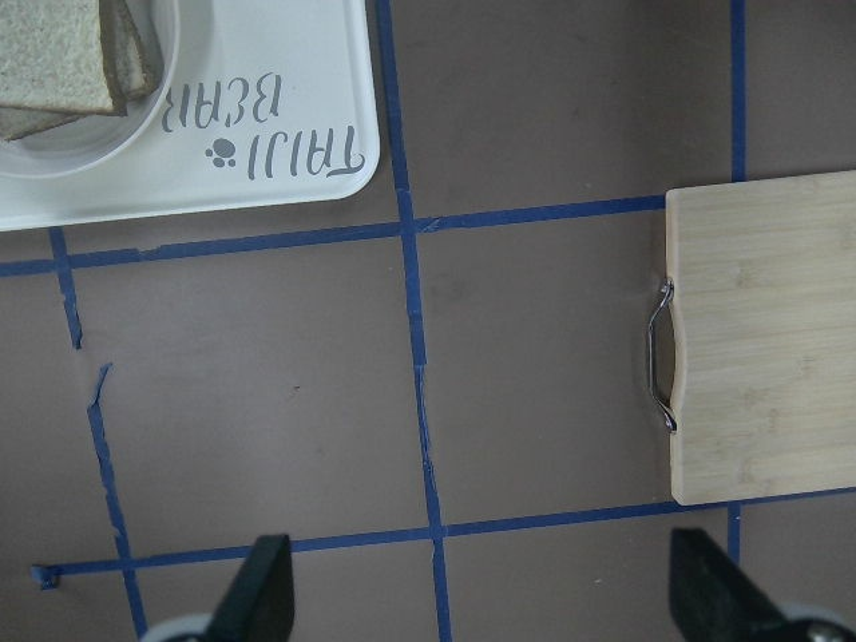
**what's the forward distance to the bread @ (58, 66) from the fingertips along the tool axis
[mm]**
237

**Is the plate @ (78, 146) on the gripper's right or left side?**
left

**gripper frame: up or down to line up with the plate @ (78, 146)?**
up

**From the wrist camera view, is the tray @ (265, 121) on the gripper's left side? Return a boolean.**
True

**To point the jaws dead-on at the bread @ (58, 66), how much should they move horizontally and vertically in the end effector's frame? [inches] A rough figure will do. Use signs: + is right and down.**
[-10, -8]

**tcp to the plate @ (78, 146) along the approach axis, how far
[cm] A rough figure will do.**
27

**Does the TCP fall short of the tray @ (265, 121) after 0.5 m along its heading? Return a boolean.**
False

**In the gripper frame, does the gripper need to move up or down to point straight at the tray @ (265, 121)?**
up

